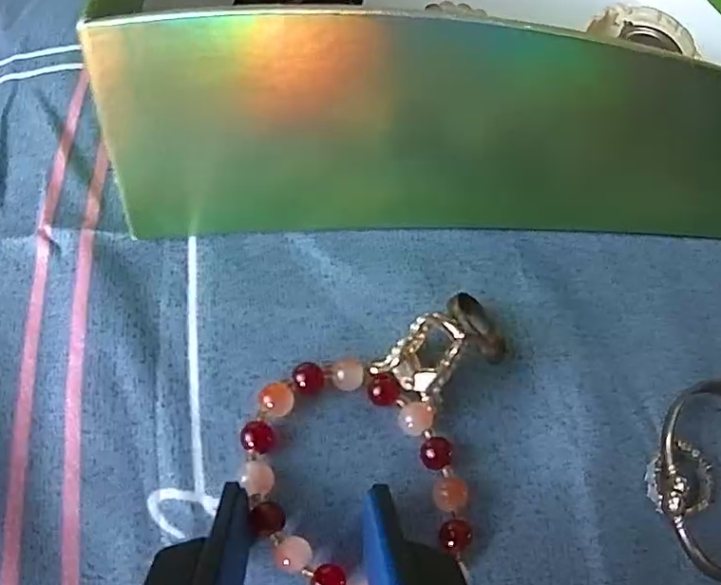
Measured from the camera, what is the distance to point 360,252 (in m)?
0.169

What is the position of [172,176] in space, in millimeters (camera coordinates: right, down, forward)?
(-47, -30, 141)

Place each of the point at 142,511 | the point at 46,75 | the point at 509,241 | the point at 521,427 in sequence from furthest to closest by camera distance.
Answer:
the point at 46,75
the point at 509,241
the point at 521,427
the point at 142,511

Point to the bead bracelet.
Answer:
[360, 459]

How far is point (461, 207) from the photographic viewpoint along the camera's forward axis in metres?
0.168

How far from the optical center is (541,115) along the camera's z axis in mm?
138

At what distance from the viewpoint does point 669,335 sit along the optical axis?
170mm

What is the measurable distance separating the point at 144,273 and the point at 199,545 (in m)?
0.087

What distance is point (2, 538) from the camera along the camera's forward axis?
0.109m

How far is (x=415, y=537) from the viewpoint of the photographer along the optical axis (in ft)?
0.415

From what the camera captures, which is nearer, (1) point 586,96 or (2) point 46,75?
(1) point 586,96

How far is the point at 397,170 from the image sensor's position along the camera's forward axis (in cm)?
15.2

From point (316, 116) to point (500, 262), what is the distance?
0.074m

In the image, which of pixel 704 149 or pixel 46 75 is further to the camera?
pixel 46 75

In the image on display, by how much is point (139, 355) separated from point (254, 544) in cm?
5.6

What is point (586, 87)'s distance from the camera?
13.1 cm

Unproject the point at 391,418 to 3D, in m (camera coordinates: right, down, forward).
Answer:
(0.008, 0.031, 0.142)

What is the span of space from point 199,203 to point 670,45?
0.676 feet
